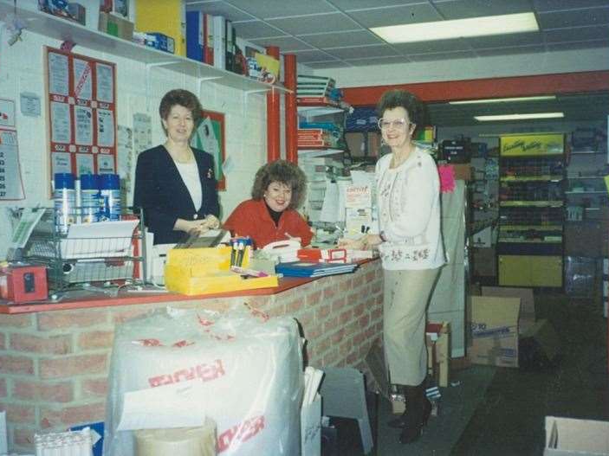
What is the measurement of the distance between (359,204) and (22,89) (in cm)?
203

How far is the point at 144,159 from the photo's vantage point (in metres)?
3.03

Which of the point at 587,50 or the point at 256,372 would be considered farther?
the point at 587,50

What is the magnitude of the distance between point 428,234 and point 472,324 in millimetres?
2058

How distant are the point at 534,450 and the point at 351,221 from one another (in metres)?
1.68

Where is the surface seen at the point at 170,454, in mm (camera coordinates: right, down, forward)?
(-353, 596, 1519)

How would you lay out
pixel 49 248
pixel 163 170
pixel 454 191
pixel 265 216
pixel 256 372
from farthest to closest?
pixel 454 191 → pixel 265 216 → pixel 163 170 → pixel 49 248 → pixel 256 372

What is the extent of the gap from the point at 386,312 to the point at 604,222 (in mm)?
6997

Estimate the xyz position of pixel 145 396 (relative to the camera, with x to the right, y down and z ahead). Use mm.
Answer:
(-448, 474, 1625)

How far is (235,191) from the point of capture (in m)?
4.89

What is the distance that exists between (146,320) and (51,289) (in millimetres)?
412

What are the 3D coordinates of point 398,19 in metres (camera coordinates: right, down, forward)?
(0.72, -1.61, 4.45)

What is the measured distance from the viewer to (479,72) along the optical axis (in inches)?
227

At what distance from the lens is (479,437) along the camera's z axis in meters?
3.10

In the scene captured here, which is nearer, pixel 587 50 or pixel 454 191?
pixel 454 191

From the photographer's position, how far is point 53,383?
6.29 feet

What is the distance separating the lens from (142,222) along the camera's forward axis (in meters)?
2.14

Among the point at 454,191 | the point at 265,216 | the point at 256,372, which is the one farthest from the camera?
the point at 454,191

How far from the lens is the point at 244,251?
7.97ft

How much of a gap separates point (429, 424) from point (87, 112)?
2.63 meters

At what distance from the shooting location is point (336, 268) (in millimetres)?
2685

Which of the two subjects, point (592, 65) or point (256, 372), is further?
point (592, 65)

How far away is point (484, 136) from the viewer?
11.2 m
